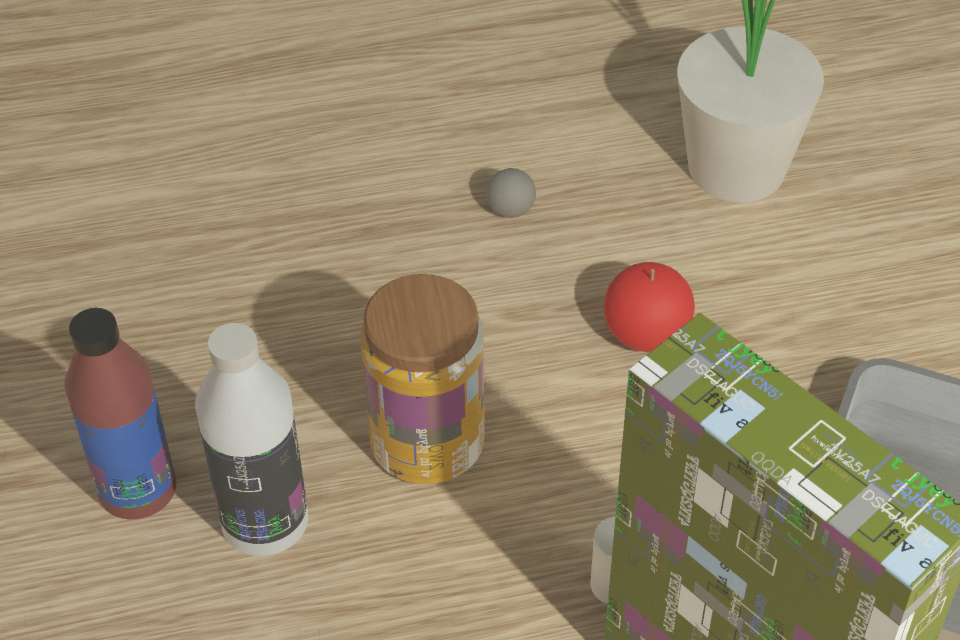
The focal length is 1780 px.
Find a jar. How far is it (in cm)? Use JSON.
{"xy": [424, 378], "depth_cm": 117.6}
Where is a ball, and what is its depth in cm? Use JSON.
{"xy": [511, 192], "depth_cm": 140.9}
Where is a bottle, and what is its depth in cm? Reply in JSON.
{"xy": [251, 445], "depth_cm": 113.7}
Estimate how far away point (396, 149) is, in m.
1.490
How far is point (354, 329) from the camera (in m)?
1.366
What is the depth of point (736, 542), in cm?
96.1
